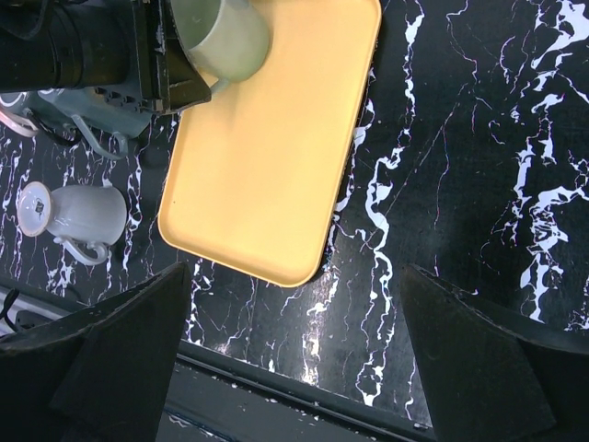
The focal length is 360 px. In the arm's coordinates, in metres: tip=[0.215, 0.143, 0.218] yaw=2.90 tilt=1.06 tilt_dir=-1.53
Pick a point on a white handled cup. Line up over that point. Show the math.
White handled cup: at (74, 215)
Spot straight below the gripper: (396, 269)
Error right in the picture ≈ -0.366 m
Error up in the picture ≈ 0.067 m
Picture right, in the arm's axes = (cos(yaw), sin(yaw)) = (cos(2.90), sin(2.90)) = (-0.971, 0.239)
Picture up, in the arm's axes = (-sin(yaw), cos(yaw)) = (-0.239, -0.971)
Move = error right · picture right + error up · picture up = -0.366 · (-0.971, 0.239) + 0.067 · (-0.239, -0.971) = (0.339, -0.153) m
Goal = tip + move = (0.215, 0.143) + (0.339, -0.153) = (0.554, -0.010) m
Length of the move = √(0.339² + (-0.153)²) = 0.372 m
Already lined up (within 0.02 m)? 0.372 ≥ 0.02, so no
